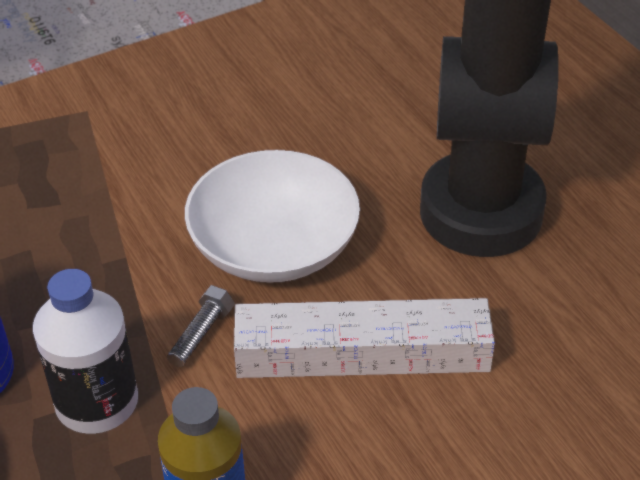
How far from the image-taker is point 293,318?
950mm

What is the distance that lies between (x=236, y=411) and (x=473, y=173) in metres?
0.278

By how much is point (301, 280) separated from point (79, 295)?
0.791 ft

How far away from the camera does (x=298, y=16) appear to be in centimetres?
129.4

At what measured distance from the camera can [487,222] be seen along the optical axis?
1025 mm

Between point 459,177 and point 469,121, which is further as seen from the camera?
point 459,177

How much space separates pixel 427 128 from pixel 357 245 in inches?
6.72

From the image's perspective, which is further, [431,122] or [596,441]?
[431,122]

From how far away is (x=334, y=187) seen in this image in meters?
1.066

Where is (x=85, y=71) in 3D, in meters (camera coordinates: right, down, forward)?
(-0.238, -0.171, 1.232)

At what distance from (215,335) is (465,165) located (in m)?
0.250

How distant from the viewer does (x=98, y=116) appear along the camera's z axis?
1182mm

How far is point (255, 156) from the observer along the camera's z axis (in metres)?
1.077

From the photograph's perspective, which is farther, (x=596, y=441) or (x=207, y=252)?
(x=207, y=252)

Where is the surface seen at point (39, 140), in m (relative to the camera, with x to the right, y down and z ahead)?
(-0.268, -0.095, 1.158)

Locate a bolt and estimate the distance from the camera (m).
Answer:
(201, 324), 0.971 m

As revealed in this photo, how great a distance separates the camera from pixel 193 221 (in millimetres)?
1034

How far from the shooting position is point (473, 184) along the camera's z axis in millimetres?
1015
